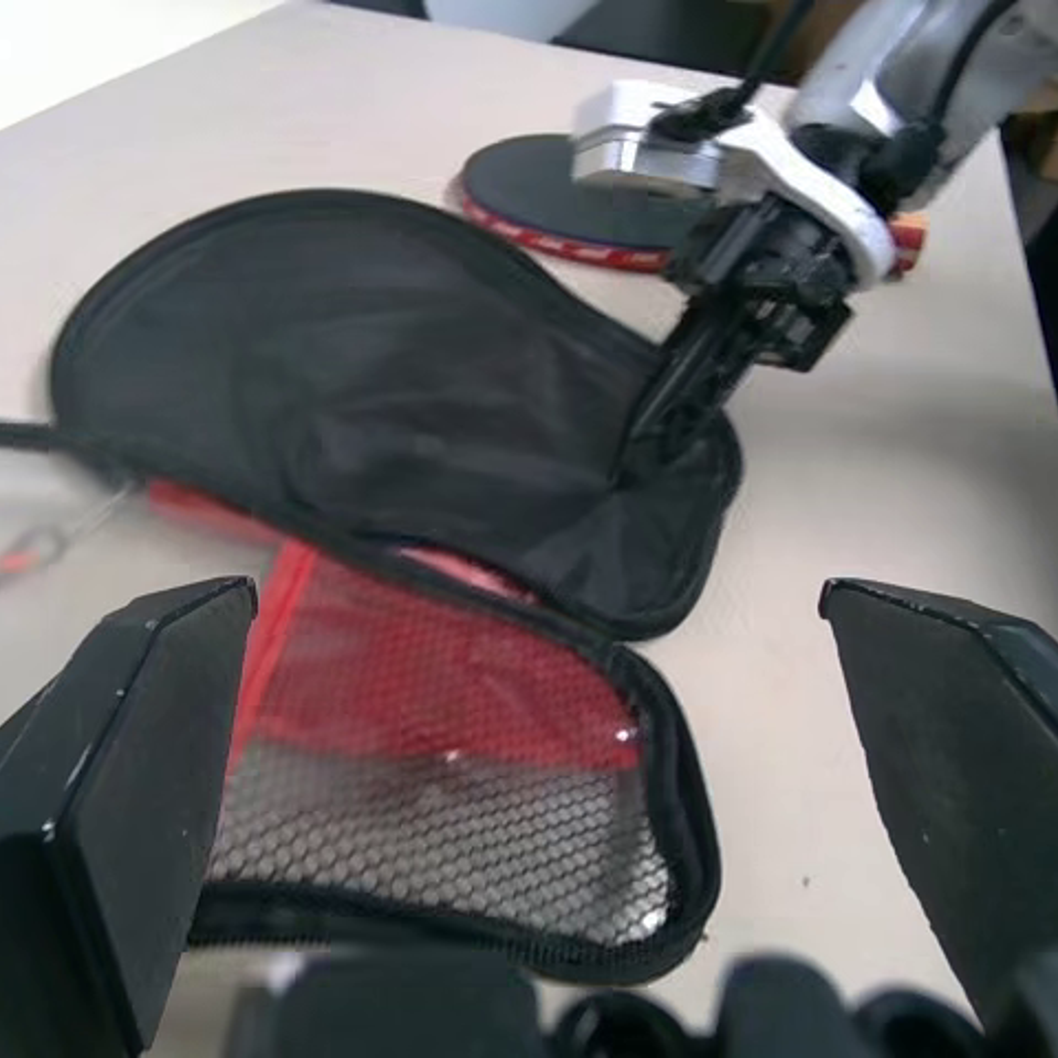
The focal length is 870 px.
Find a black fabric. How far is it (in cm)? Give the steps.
Pixel: (347, 358)
Edge pixels: (101, 282), (732, 492)
Size in pixels = sqrt((732 - 101)**2 + (492 - 282)**2) = 665 px
Actual size ~ 28.0 cm
Distance from the camera = focal length * actual size / size in pixels = 870 * 28.0 / 665 = 36.6 cm
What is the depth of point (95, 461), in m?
0.307
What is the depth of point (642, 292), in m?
0.436
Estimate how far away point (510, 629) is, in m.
0.254
